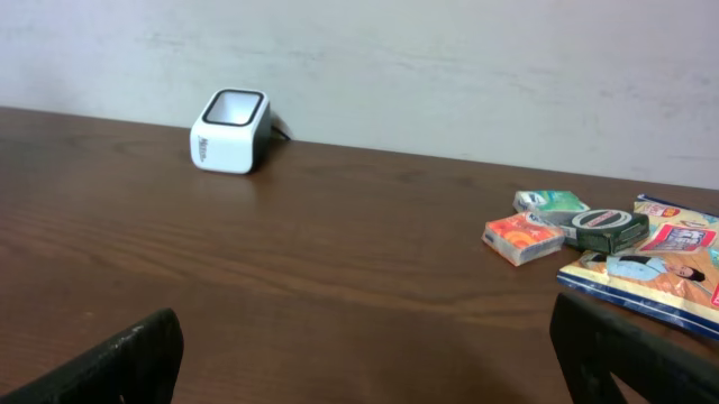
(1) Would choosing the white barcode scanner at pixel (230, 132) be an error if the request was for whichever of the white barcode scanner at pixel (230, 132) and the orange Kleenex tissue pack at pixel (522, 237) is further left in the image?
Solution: No.
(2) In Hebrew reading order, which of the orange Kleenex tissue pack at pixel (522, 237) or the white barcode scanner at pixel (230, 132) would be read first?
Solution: The orange Kleenex tissue pack.
